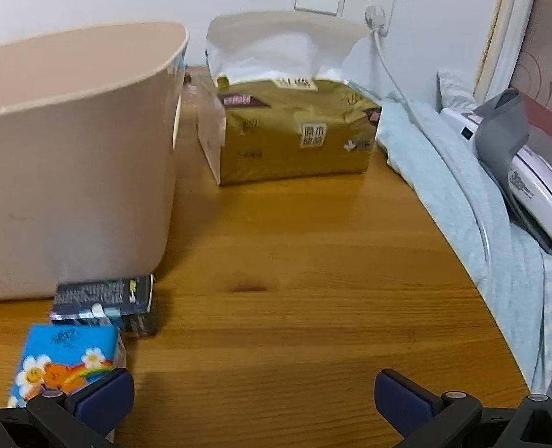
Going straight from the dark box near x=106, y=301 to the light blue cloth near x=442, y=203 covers 11.3 in.
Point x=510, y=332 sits 14.2 in from the camera.
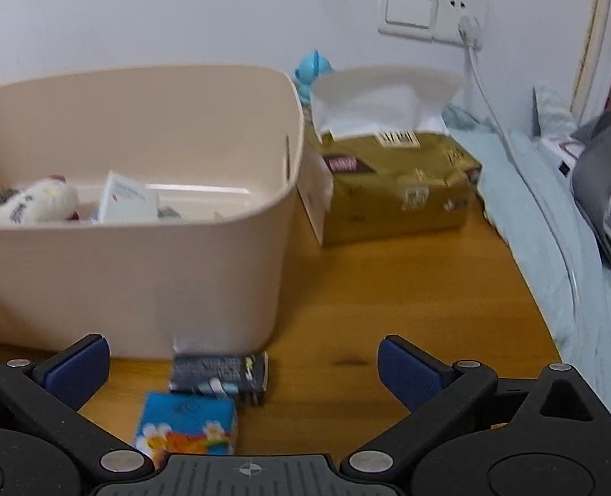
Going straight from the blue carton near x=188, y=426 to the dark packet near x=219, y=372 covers 1.3 in.
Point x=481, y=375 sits 3.5 in from the camera.
